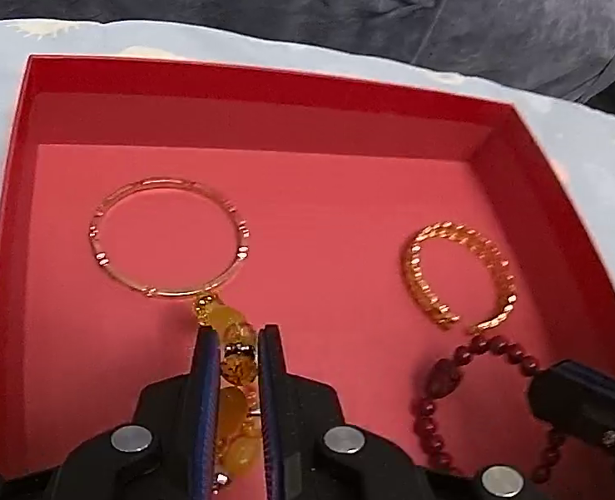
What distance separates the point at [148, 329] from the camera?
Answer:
17.5 centimetres
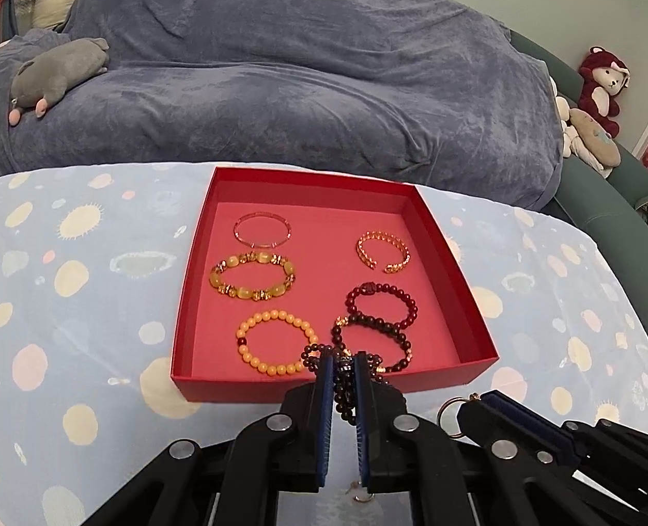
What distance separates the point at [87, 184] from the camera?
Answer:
35.1 centimetres
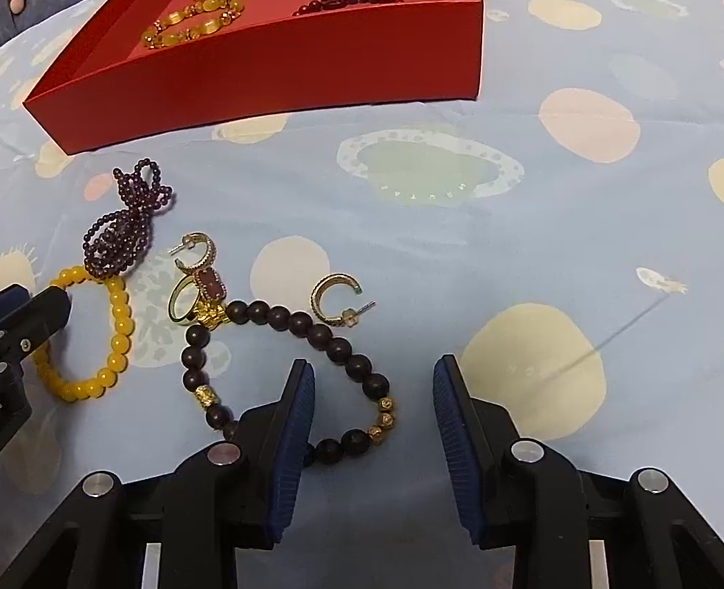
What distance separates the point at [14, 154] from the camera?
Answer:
23.1 centimetres
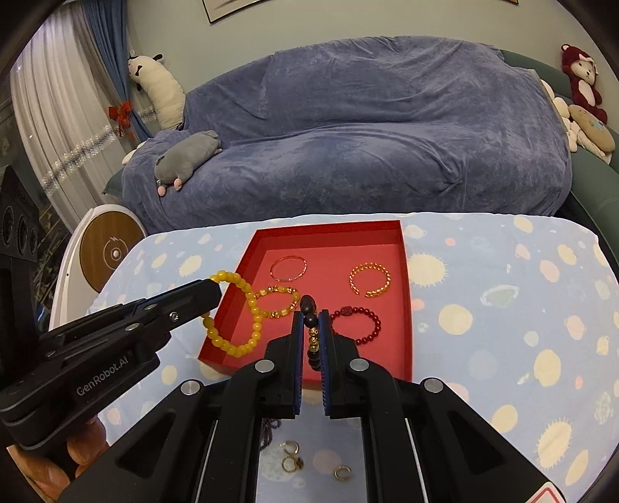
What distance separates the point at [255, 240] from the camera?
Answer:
40.3 centimetres
